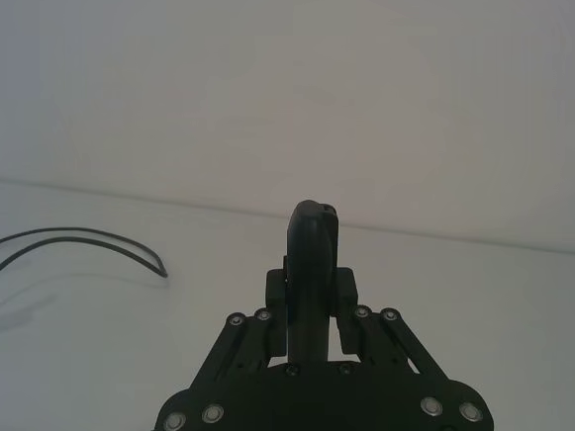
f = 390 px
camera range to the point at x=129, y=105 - 57.5 centimetres.
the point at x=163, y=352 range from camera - 34.5 centimetres.
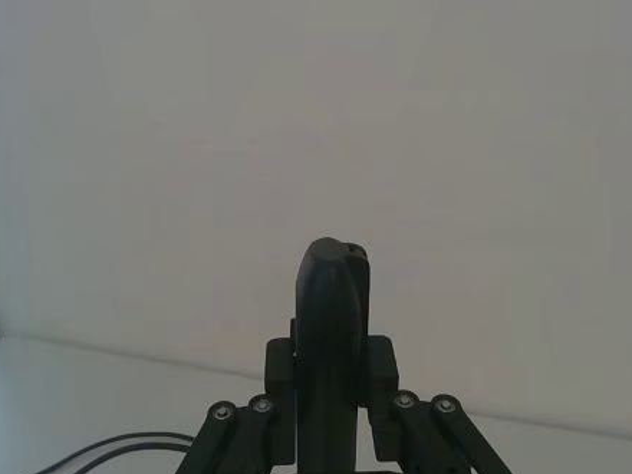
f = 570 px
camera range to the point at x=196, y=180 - 60.1 centimetres.
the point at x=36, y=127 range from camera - 69.6 centimetres.
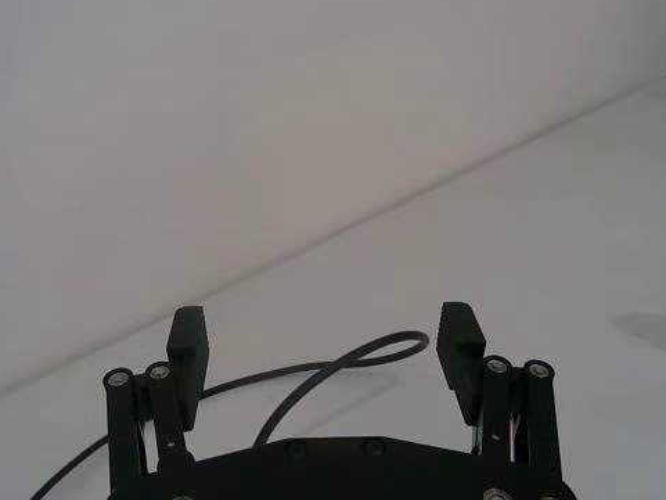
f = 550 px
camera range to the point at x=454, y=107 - 59.5 centimetres.
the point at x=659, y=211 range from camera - 47.8 centimetres.
